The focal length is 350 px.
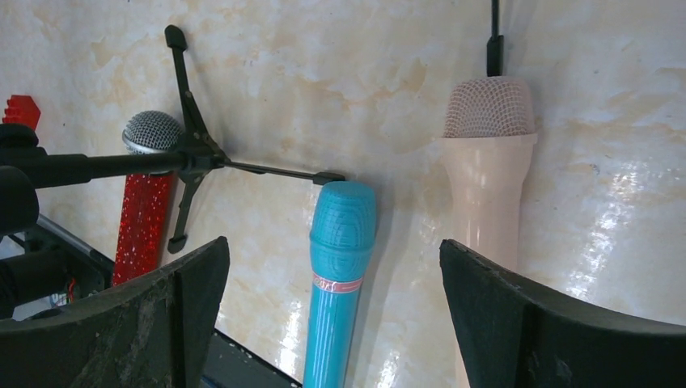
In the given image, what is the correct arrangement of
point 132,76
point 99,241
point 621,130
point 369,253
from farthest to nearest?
point 99,241, point 132,76, point 369,253, point 621,130

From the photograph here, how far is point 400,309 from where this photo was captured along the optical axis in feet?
0.854

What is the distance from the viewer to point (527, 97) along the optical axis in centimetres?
17.4

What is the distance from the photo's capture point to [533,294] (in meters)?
0.087

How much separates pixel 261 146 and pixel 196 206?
0.105 meters

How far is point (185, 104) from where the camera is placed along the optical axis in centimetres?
29.7

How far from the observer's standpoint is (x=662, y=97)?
173 millimetres

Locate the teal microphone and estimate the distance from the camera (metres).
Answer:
(339, 242), 0.226 metres

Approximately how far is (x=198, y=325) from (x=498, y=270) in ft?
0.320

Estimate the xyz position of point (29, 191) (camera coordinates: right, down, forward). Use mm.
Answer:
(-128, -2, 141)

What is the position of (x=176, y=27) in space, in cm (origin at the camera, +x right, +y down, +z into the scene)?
(-15.2, -15.5, 31.7)

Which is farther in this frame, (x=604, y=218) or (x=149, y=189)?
(x=149, y=189)

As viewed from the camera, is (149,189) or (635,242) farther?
(149,189)

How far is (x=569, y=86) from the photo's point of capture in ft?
0.622

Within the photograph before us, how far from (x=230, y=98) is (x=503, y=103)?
0.224 m

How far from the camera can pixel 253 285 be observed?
0.327 m

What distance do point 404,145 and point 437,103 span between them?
0.113 ft

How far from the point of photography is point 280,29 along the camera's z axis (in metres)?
0.268
